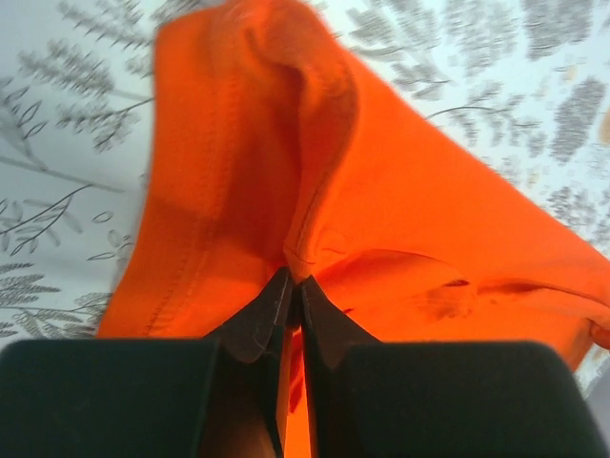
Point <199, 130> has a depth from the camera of 140 mm.
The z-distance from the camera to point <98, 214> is 136 mm.
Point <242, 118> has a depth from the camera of 146 mm.
